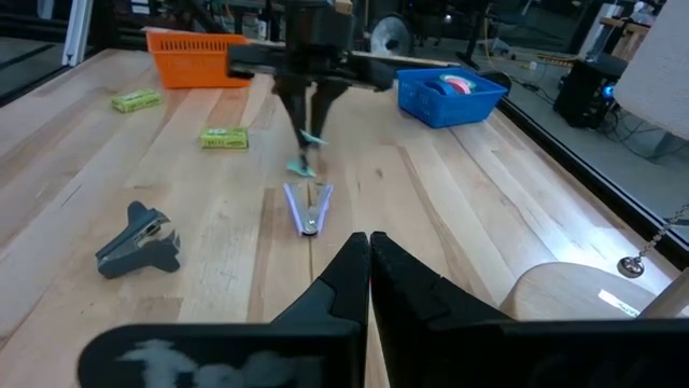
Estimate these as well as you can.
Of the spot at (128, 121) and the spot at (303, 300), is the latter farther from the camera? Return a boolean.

false

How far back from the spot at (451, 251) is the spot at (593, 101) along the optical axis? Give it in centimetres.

260.1 centimetres

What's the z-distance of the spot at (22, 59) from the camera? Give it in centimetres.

53.2 centimetres

